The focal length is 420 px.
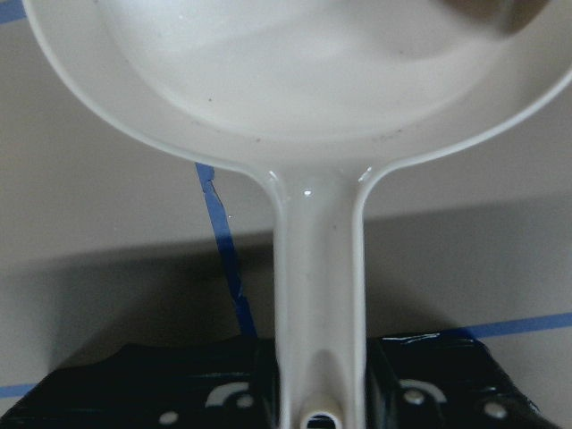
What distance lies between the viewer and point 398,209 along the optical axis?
237mm

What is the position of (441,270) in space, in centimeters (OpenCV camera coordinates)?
(9.2, 3.2, 24.7)

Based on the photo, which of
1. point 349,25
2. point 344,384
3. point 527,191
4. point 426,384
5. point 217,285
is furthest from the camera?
point 217,285

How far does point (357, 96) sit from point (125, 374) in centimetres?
21.7

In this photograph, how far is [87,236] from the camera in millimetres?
254

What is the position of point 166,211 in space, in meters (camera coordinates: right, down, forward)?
(-0.071, -0.003, 0.246)

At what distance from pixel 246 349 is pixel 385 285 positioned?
97mm

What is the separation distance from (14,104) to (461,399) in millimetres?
258

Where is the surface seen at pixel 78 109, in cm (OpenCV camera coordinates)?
(-11.6, -5.9, 23.0)

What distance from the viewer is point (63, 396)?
251 mm

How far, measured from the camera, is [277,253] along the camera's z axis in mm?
140

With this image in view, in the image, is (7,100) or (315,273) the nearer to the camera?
(315,273)

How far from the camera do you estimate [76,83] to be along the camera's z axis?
14.4 centimetres

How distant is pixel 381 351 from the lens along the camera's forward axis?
0.430ft

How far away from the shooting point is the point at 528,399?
271mm

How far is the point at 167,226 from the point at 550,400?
10.73 inches

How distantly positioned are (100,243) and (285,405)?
0.17 m

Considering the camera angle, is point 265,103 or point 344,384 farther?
point 265,103

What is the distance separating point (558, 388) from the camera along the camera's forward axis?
268mm

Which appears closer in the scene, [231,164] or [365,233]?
[231,164]

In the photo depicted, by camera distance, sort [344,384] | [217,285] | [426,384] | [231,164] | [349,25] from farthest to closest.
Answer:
[217,285] > [349,25] > [231,164] > [344,384] > [426,384]

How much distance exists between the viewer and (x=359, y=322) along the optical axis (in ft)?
0.45

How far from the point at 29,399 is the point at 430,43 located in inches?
11.86
